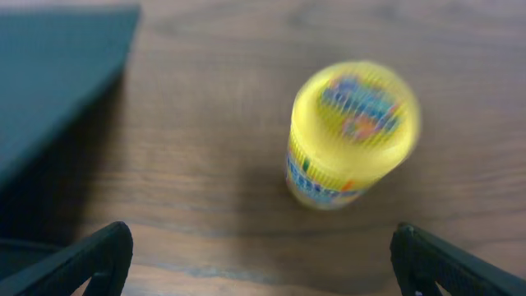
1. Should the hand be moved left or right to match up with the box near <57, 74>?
Should be left.
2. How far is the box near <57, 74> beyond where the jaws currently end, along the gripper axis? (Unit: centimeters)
16.0 cm forward.
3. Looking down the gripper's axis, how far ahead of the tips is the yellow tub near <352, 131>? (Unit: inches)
Around 1.3 in forward.
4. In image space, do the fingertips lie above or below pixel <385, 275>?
In the frame, the fingertips are above pixel <385, 275>.
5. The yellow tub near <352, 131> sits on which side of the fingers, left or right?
My answer: right.
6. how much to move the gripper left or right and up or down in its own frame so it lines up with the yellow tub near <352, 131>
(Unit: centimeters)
It's 3.8 cm right and 3.1 cm up.
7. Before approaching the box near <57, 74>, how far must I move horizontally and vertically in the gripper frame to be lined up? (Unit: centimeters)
It's 17.7 cm left and 3.3 cm up in the gripper's frame.
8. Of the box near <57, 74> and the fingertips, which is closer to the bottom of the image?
The fingertips are nearer the bottom of the image than the box near <57, 74>.
